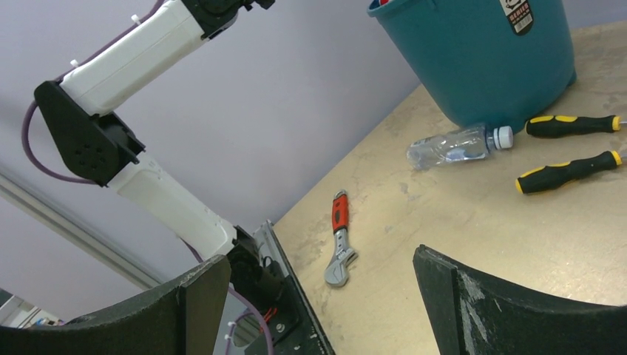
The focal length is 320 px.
**Camera distance of the spot at <38, 89>, in cm? Roughly is fine.**
36 centimeters

**What's the 3D distance the lone plastic bottle at pixel <451, 148> to the spot at <569, 133>, in cm? Roughly is fine.**
15 centimeters

**Distance of the spot at <72, 209> relative to the spot at <361, 281>, in cm? Roughly is fine.**
65 centimeters

**From where the camera stands, is the lone plastic bottle at pixel <451, 148> or the spot at <72, 209> closer?**
the lone plastic bottle at pixel <451, 148>

**Determine whether the spot at <160, 300> or the spot at <560, 29> is closer to the camera.**
the spot at <160, 300>

